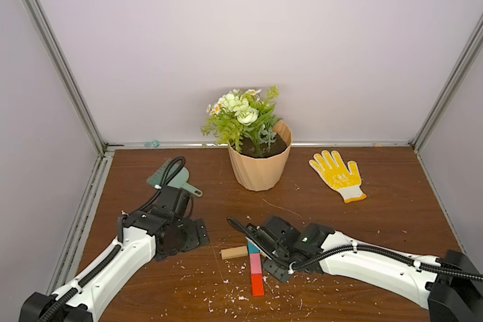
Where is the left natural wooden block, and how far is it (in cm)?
(225, 253), 94.5 cm
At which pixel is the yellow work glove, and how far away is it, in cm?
(347, 180), 112.2 cm
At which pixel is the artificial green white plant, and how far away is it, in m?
(250, 125), 0.875 m
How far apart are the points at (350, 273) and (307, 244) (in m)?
0.085
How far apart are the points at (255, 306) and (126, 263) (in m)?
0.446
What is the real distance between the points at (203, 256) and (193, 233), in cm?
19.6
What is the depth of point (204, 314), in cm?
85.6
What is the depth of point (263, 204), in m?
1.072
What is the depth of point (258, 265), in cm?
92.2
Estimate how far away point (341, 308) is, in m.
0.858
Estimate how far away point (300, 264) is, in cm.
59.7
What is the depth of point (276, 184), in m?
1.117
